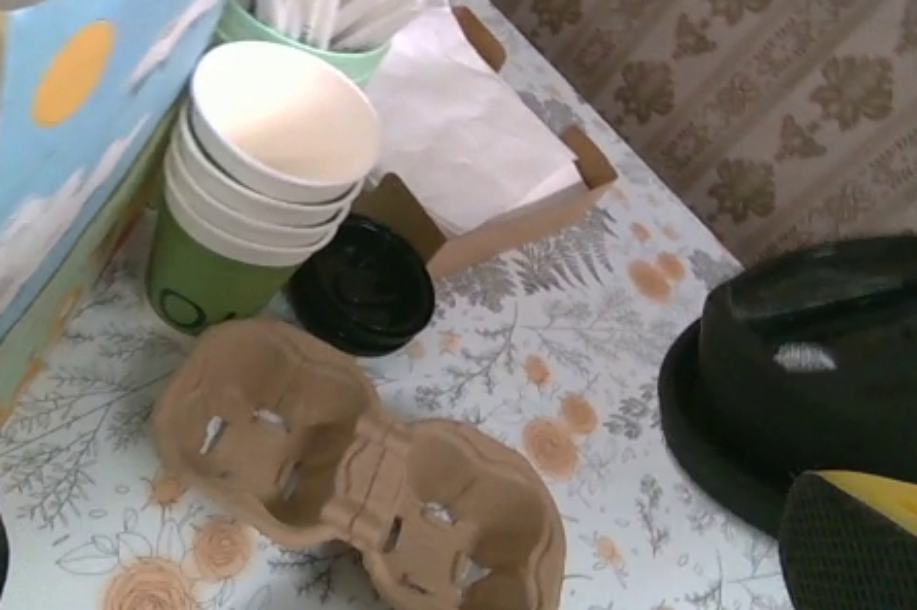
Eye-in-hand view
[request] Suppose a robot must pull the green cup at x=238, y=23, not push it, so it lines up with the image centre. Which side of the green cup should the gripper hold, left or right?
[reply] right
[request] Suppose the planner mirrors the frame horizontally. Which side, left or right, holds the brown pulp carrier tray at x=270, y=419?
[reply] right
